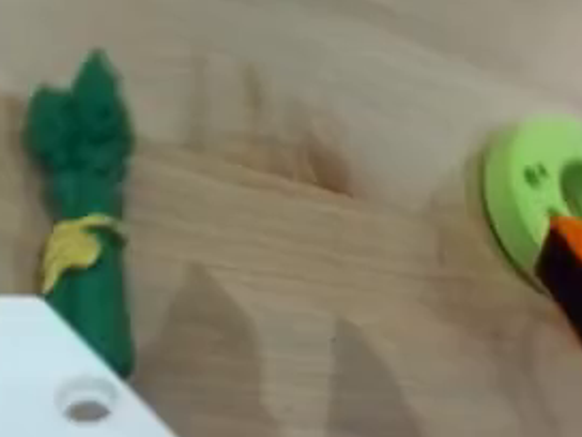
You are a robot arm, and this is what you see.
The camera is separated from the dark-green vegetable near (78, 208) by 22.5 centimetres.
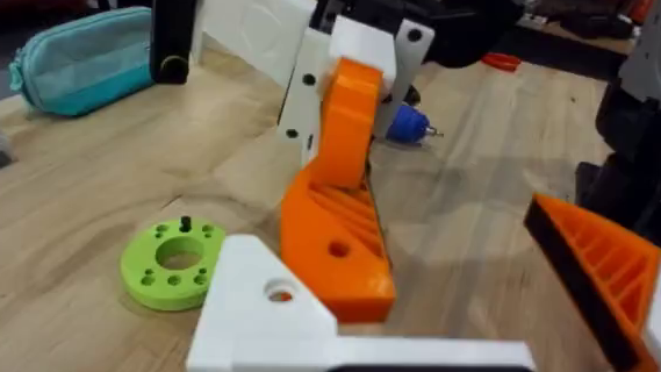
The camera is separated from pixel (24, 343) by 29.6 centimetres.
